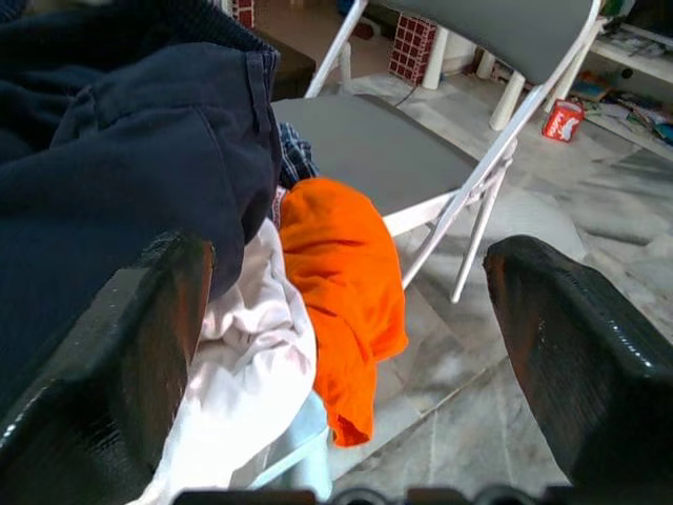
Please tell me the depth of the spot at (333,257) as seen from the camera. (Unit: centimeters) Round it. 29 centimeters
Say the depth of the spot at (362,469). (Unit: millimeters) 770 millimeters
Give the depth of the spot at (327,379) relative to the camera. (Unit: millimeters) 236 millimeters
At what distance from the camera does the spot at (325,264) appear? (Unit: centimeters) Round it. 29 centimeters
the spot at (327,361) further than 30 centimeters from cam no
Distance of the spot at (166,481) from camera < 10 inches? yes
